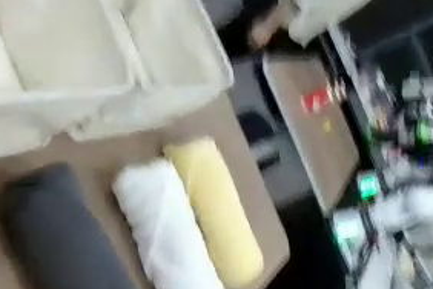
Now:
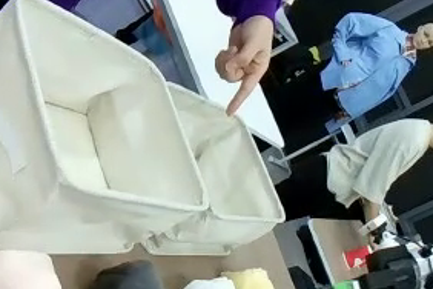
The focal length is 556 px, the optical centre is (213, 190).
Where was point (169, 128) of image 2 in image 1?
out of view
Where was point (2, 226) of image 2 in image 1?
out of view
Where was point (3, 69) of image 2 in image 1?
out of view
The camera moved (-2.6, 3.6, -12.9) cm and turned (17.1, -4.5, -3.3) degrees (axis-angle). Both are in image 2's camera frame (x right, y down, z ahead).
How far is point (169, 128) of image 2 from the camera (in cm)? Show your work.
Match in image 1: out of view, so can't triangulate
Depth ≈ 71.5 cm
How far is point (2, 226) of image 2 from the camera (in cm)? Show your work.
Match in image 1: out of view, so can't triangulate
Depth ≈ 48.3 cm
